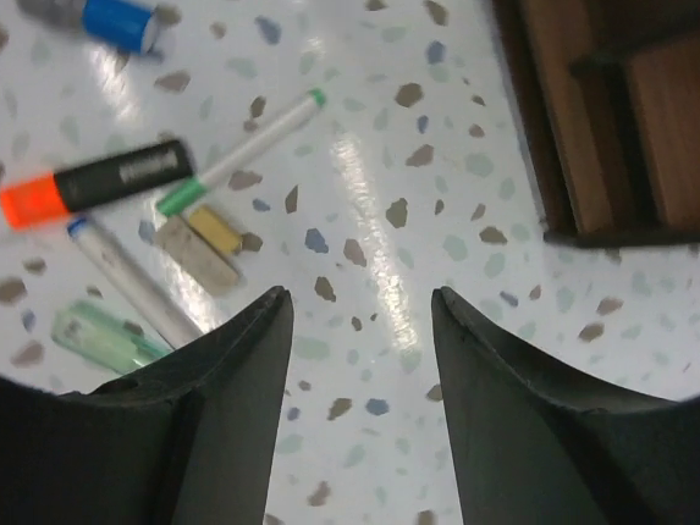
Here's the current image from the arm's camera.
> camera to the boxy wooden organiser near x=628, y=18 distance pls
The depth is 25.9 cm.
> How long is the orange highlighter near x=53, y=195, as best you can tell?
I make the orange highlighter near x=53, y=195 about 10.5 cm.
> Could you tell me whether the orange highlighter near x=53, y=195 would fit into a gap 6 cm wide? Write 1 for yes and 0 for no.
1
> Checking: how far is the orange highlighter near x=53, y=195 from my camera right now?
Depth: 27.0 cm.
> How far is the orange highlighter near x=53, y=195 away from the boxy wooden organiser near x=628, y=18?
~33.5 cm
